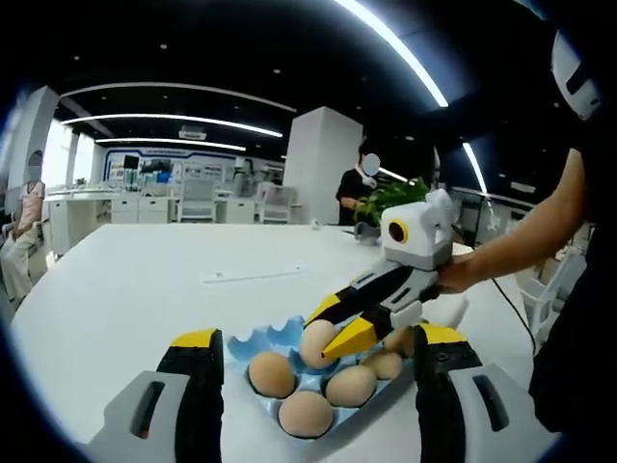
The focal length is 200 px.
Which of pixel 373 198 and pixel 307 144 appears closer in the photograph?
pixel 373 198

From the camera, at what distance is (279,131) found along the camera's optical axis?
4.92 m

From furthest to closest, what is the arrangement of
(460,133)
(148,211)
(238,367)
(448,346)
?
1. (460,133)
2. (148,211)
3. (238,367)
4. (448,346)

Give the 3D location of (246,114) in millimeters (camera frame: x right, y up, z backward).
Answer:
(-1607, 2810, -4019)

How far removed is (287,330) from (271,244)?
0.50 metres

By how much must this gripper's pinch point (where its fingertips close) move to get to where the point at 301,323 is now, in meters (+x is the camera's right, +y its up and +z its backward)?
(-0.015, -0.063, -0.119)

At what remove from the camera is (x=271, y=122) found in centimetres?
453.5

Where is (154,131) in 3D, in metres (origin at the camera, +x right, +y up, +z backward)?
(-4.768, 3.054, -4.106)

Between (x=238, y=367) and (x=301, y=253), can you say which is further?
(x=301, y=253)

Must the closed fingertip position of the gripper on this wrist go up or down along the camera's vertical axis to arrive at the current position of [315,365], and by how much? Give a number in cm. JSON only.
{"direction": "down", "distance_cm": 6.9}

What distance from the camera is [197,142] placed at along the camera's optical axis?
522.8 cm

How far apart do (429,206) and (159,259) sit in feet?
1.79

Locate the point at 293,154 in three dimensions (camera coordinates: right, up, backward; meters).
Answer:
(-0.412, 1.532, -3.737)

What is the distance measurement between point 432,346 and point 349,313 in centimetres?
14.3

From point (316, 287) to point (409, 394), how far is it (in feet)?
0.96

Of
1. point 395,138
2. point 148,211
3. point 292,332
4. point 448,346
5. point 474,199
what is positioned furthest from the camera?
point 474,199

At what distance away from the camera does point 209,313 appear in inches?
10.36

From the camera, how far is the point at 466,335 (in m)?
0.26

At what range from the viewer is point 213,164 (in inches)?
247.03

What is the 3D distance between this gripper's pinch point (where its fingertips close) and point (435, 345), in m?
0.08

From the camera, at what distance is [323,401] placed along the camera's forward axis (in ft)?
0.38

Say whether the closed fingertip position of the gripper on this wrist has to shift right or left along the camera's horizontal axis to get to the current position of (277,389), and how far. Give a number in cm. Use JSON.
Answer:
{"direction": "left", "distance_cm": 2.9}

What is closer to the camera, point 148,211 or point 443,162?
point 148,211

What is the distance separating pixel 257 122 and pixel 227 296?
17.409 feet

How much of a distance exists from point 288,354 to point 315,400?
6.9 centimetres

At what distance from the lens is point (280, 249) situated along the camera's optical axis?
0.66 metres

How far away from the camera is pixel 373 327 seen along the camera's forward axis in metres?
0.16
